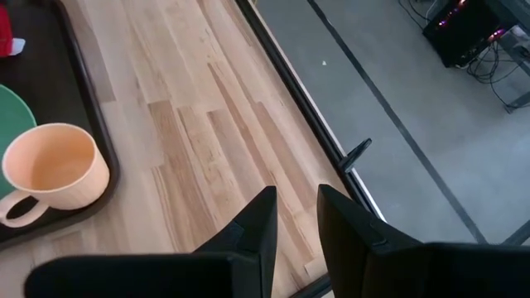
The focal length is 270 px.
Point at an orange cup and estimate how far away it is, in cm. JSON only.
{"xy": [54, 165], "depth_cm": 34.3}
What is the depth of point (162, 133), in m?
0.447
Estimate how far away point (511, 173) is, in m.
2.026
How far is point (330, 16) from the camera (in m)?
2.310
